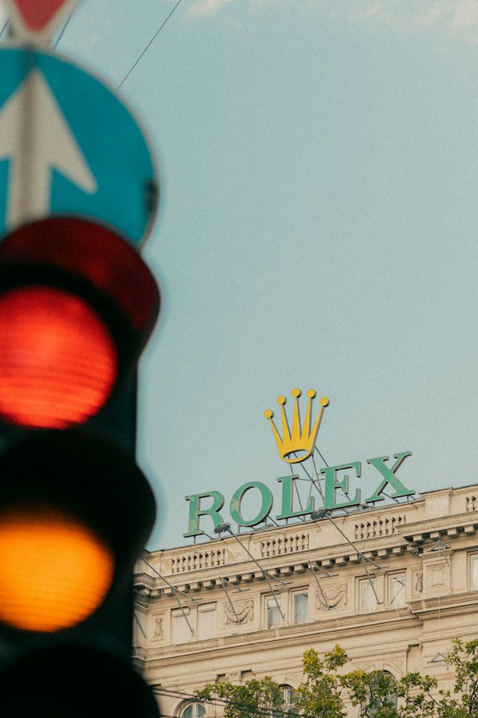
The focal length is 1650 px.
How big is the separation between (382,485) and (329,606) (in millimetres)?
4811

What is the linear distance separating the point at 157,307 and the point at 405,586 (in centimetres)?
5341

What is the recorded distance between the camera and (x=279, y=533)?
58.8 metres

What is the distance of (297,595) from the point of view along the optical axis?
2282 inches

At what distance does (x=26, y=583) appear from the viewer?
258cm

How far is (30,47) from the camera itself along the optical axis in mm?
3194

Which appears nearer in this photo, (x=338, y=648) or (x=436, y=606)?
(x=338, y=648)

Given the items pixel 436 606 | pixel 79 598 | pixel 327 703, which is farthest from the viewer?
pixel 436 606

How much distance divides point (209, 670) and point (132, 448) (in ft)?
185

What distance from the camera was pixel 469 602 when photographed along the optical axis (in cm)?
5314

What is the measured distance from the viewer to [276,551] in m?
58.4

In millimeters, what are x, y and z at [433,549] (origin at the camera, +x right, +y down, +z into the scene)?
(6517, 6371, 54836)

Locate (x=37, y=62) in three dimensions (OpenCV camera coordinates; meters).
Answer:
(-0.39, -0.57, 3.20)

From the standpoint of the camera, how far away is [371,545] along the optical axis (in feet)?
185

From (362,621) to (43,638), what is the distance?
5385 cm

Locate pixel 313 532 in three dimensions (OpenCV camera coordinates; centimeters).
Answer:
(262, 613, 5807)

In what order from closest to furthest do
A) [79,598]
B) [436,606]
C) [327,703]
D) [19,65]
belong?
[79,598], [19,65], [327,703], [436,606]

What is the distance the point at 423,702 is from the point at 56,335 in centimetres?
3959

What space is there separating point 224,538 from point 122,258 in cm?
5778

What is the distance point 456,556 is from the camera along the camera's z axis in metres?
54.4

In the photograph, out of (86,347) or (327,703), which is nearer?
(86,347)

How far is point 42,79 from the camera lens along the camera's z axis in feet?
10.5

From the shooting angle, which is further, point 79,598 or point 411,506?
point 411,506
